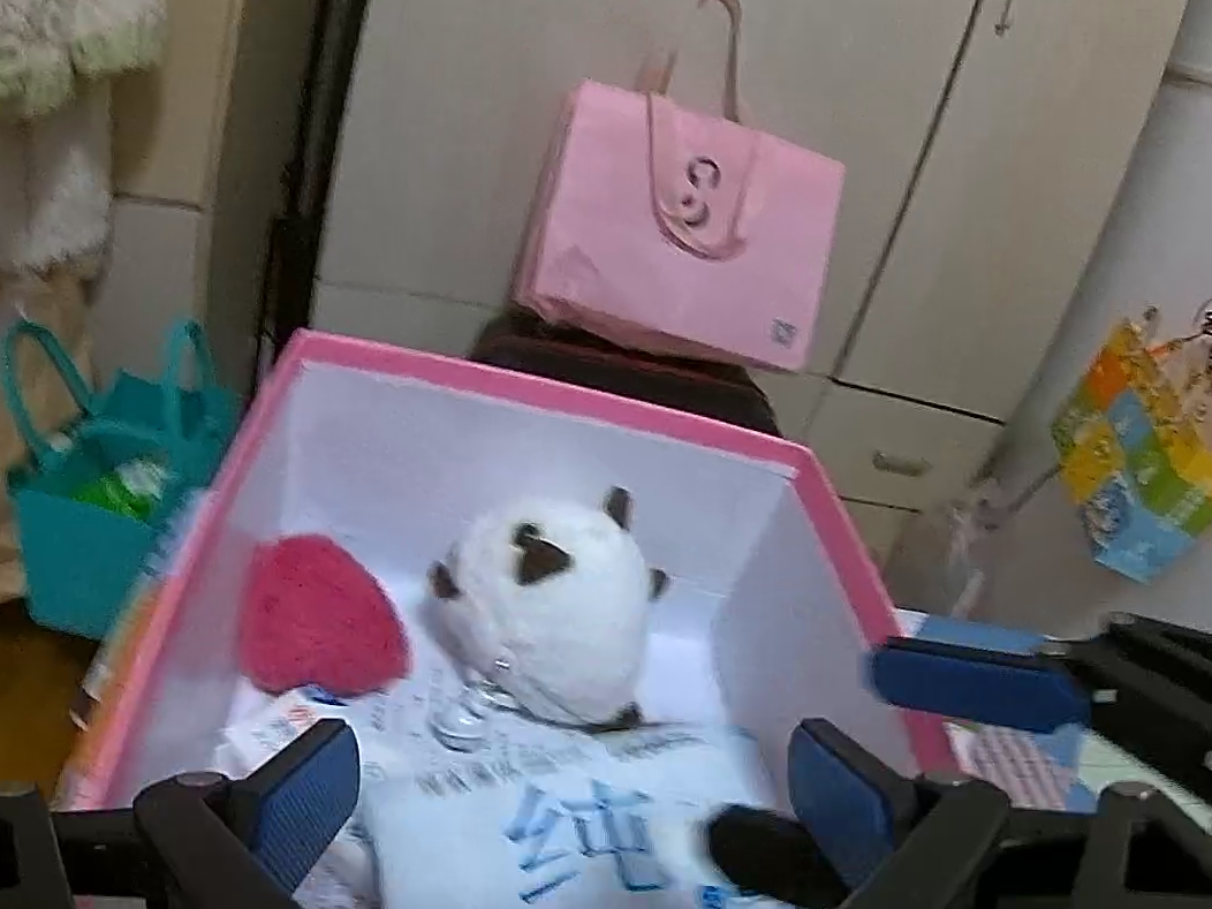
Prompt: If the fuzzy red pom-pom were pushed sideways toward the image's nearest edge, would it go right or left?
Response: left

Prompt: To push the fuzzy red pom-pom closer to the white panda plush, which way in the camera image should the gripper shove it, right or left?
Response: right

